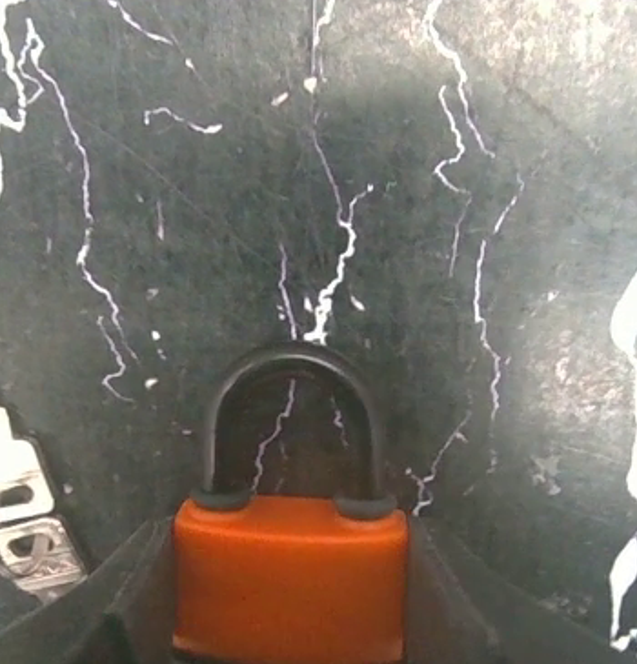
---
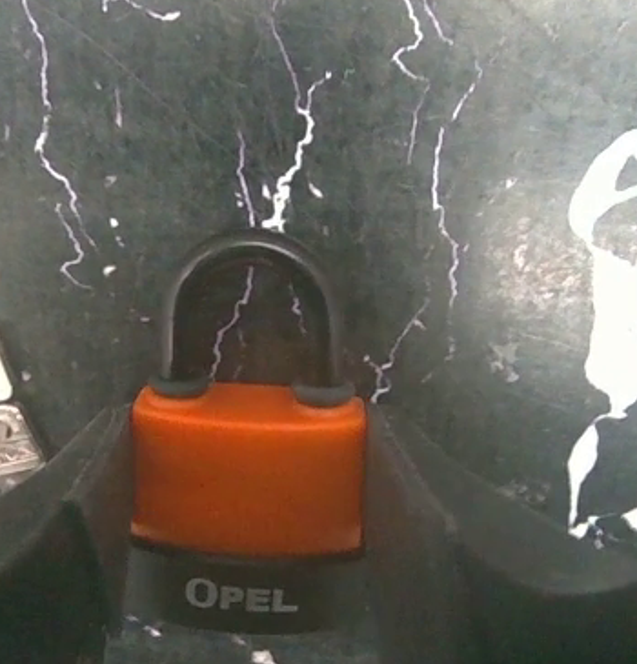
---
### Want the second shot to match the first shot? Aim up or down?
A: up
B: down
A

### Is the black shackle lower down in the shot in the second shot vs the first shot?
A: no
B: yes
A

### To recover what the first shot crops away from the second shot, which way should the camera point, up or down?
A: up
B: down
B

